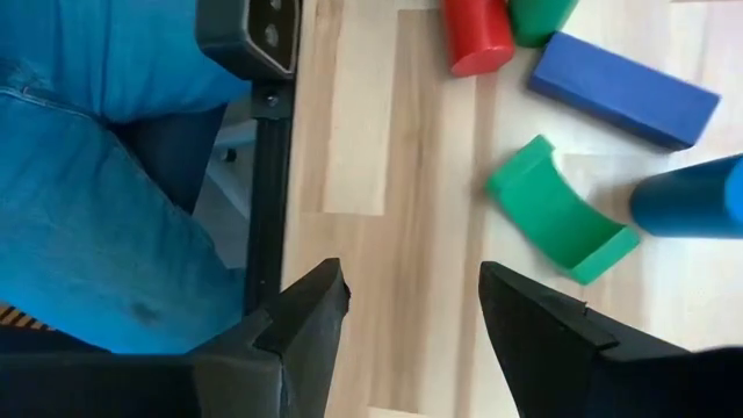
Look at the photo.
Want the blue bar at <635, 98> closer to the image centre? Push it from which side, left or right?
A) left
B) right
B) right
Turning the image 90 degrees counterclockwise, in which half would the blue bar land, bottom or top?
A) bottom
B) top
B) top
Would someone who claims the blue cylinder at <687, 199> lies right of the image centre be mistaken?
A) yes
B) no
B) no
